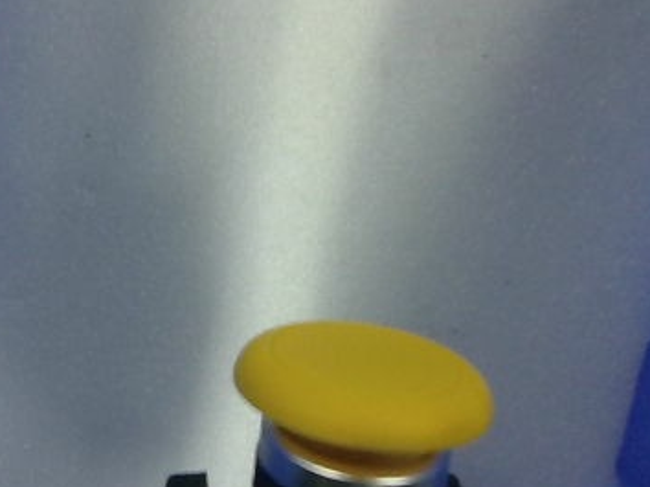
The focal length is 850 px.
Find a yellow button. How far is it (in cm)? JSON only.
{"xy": [368, 388], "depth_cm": 14.2}
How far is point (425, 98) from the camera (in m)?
0.196
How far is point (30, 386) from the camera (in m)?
0.200
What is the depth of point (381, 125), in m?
0.196
